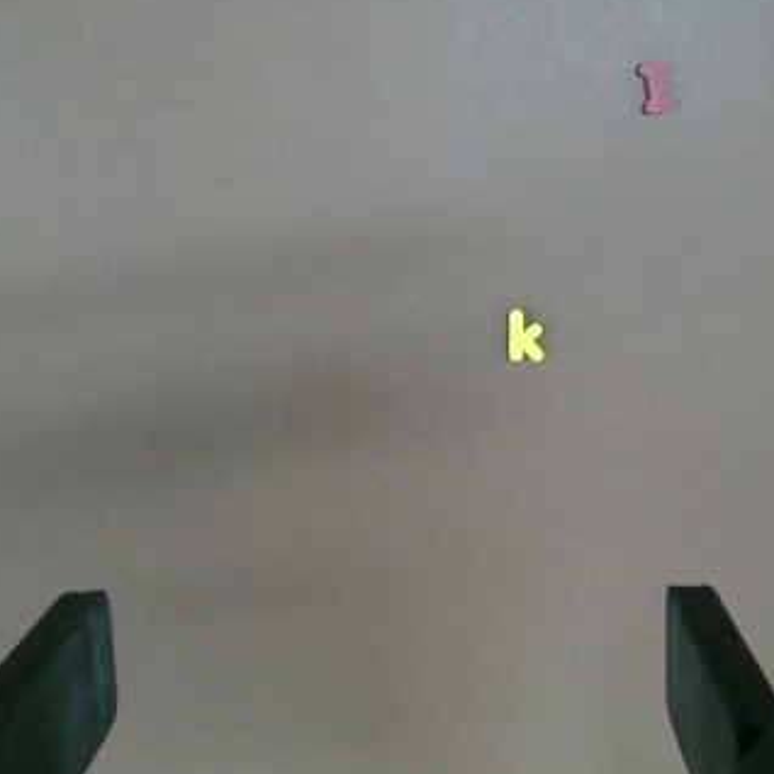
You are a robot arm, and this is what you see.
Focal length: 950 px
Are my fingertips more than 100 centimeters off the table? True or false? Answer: false
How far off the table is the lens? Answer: 59.0 centimeters
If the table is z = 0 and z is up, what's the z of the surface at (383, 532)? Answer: 0.0 centimeters
